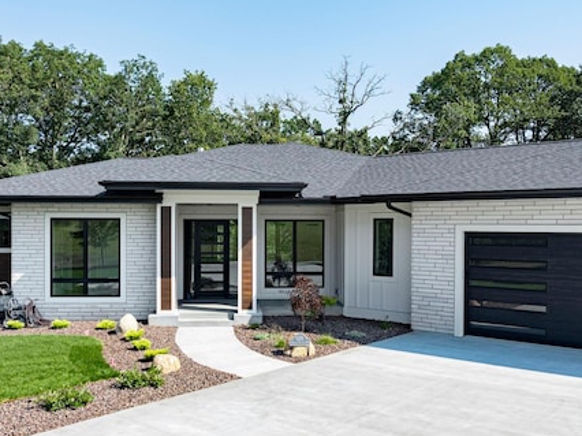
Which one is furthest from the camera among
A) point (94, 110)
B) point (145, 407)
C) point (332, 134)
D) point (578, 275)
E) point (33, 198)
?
point (332, 134)

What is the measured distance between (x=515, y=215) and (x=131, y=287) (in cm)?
870

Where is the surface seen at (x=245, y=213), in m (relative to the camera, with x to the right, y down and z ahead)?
(-1.06, -0.09, 12.09)

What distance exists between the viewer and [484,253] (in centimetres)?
1080

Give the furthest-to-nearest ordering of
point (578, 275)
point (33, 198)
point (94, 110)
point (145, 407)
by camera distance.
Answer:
point (94, 110) → point (33, 198) → point (578, 275) → point (145, 407)

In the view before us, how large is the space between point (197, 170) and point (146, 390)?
6.61 m

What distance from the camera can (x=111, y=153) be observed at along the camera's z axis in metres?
27.9

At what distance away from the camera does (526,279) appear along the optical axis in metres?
10.2

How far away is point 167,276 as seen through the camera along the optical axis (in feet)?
39.1

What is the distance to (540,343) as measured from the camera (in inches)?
398

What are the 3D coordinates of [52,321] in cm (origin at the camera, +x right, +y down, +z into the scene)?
(-562, 244, 1211)

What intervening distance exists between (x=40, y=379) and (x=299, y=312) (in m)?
5.22

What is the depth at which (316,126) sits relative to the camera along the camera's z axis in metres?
34.9

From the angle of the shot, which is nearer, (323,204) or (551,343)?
(551,343)

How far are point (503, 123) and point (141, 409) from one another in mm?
34838

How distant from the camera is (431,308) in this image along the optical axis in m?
11.3

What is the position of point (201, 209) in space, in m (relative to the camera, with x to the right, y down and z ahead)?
(-2.43, -0.22, 14.16)

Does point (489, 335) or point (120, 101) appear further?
point (120, 101)

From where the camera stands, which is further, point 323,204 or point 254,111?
point 254,111

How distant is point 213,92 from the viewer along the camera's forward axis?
103 ft

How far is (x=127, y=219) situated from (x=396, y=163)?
24.8ft

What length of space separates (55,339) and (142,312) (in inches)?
103

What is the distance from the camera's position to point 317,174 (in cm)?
1550
